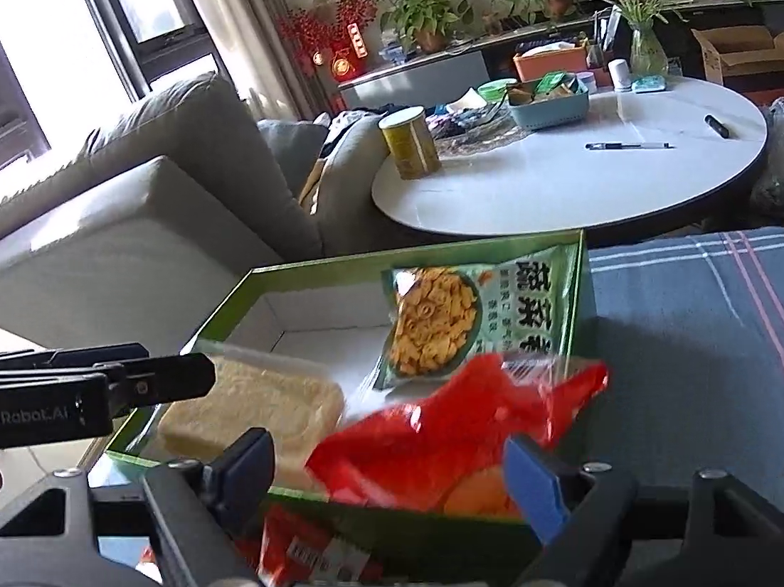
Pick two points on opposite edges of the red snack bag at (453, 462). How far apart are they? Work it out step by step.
Real size: about 5.9 cm
Opposite edges: (450, 513), (461, 369)
Size in the image = sqrt((461 - 450)^2 + (513 - 369)^2) = 144 px
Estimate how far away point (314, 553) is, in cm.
22.6
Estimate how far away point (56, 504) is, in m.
0.07
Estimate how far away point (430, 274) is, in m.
0.35
